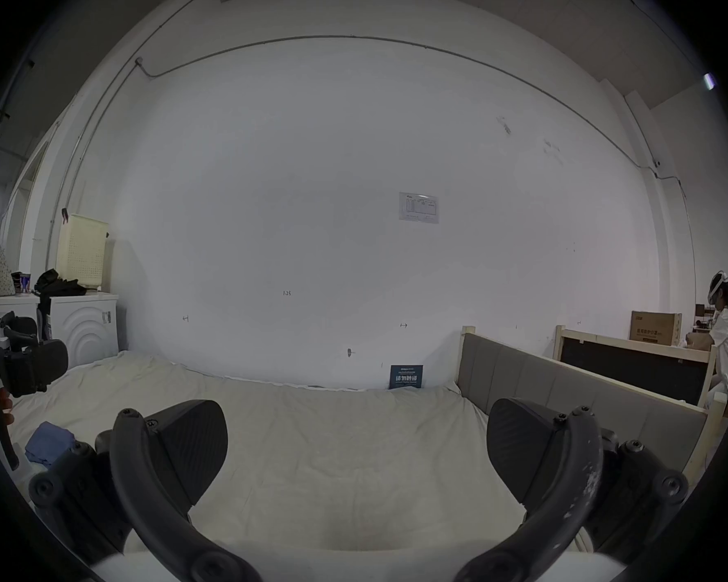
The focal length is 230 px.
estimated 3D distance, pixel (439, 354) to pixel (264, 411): 91 cm.
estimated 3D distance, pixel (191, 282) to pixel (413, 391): 136 cm.
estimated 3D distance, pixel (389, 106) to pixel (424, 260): 105 cm.
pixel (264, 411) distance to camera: 76 cm.
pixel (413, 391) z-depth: 108 cm.
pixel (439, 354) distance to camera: 120 cm.
